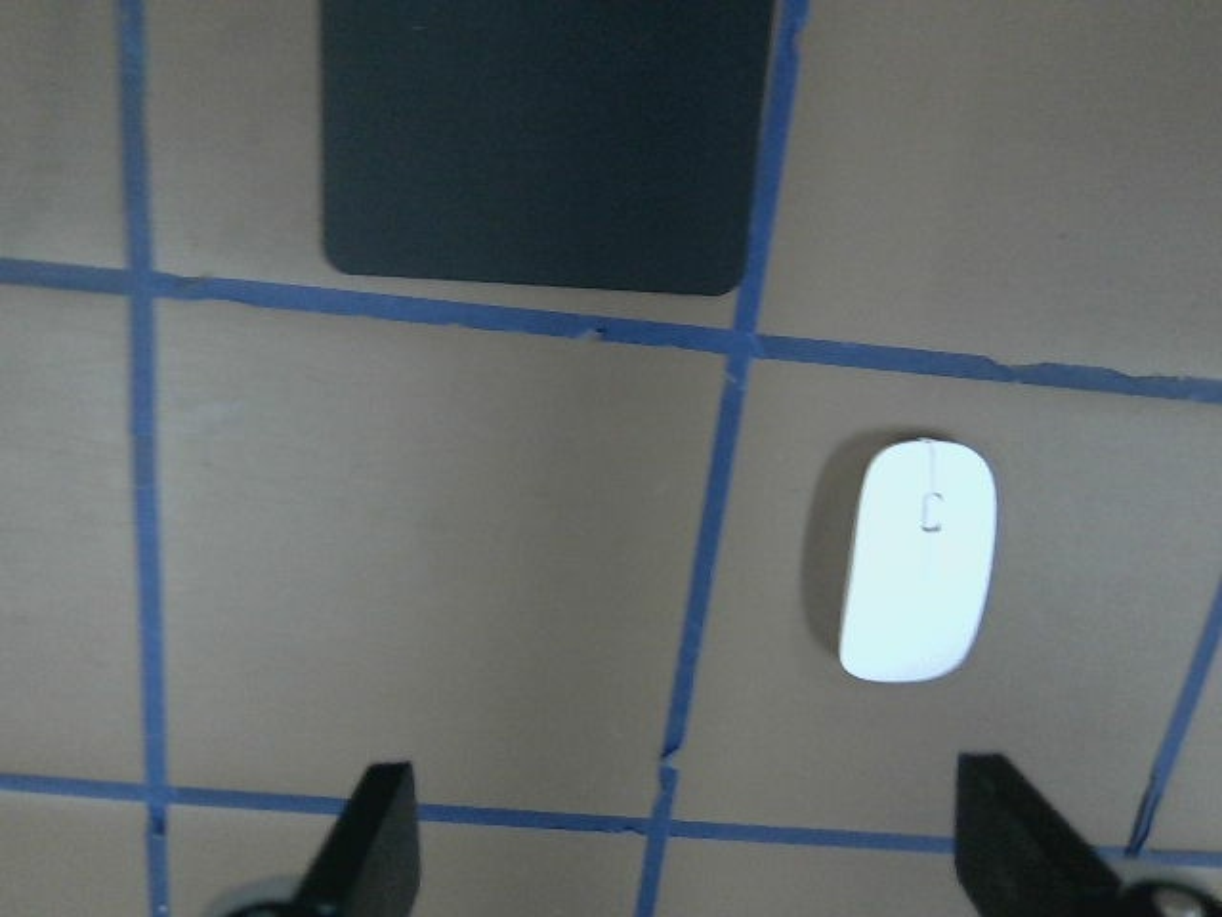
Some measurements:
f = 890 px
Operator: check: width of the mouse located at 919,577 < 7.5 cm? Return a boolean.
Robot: True
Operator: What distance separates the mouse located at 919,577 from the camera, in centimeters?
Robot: 36.9 cm
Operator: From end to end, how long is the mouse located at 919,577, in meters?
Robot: 0.109 m
